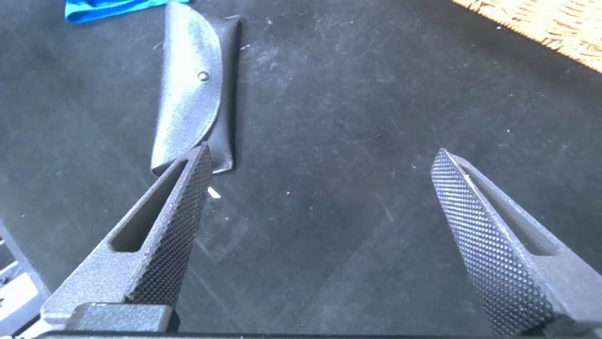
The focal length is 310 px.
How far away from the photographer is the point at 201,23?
290 millimetres

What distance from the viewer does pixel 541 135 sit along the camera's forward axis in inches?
9.06

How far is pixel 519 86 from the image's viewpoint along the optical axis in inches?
9.47

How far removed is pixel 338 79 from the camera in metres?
0.28

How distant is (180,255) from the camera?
0.10m

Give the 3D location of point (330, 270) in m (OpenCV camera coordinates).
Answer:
(0.026, 0.079, 0.246)

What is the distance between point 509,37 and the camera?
0.817 ft

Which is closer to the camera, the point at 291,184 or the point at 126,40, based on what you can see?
the point at 291,184

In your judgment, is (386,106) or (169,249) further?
(386,106)

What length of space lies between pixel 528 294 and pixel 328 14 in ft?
0.93

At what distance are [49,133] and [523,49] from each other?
0.48 meters

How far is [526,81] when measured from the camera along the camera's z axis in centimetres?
24.0

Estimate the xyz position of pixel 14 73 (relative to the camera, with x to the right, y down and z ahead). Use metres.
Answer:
(-0.361, -0.126, 0.384)

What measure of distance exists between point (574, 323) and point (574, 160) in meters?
0.22

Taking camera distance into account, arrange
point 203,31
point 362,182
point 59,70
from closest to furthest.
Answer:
point 362,182 → point 203,31 → point 59,70

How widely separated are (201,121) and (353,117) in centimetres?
13.4

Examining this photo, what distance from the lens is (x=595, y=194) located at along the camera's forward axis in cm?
21.5

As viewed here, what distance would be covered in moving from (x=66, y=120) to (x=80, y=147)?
0.04 meters

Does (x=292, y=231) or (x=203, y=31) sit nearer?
(x=292, y=231)

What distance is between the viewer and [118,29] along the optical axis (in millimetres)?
359

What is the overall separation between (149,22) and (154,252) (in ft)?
1.17

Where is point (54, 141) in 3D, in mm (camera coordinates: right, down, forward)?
(-279, -36, 344)

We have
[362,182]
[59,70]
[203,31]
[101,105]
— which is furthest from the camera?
[59,70]
